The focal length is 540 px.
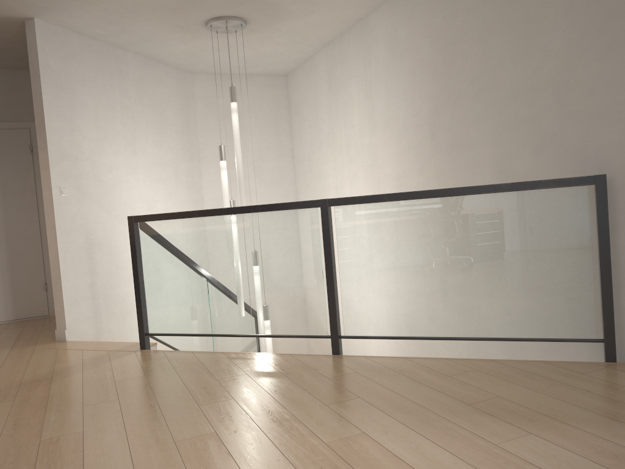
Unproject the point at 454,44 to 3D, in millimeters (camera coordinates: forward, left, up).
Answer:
(3964, -1039, 1392)

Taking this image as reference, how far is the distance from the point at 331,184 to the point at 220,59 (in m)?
1.88

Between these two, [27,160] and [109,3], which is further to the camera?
[27,160]

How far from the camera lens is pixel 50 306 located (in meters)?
5.97

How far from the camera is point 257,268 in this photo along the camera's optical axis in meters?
3.67

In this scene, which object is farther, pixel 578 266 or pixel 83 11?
pixel 83 11

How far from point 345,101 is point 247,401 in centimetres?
368

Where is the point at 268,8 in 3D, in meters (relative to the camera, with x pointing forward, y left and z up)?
(4.67, 0.38, 1.95)

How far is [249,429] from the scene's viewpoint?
2.39 meters

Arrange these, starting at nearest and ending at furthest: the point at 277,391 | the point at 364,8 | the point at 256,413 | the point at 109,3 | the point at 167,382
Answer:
1. the point at 256,413
2. the point at 277,391
3. the point at 167,382
4. the point at 109,3
5. the point at 364,8

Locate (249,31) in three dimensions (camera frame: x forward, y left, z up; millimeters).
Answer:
(5221, 604, 1958)

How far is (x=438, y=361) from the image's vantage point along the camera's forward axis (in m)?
3.15

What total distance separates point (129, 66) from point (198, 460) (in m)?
4.50

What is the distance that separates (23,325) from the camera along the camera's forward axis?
5.51 meters

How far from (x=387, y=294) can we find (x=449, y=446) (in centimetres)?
136

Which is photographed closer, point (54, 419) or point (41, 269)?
point (54, 419)

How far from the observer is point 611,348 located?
2885 mm

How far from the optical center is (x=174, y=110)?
6.18 m

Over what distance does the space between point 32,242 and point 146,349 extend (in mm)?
2699

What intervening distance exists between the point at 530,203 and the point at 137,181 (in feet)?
12.9

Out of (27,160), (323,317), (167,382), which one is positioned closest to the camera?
(167,382)

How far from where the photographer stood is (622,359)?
2942 mm

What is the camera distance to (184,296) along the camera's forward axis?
390cm
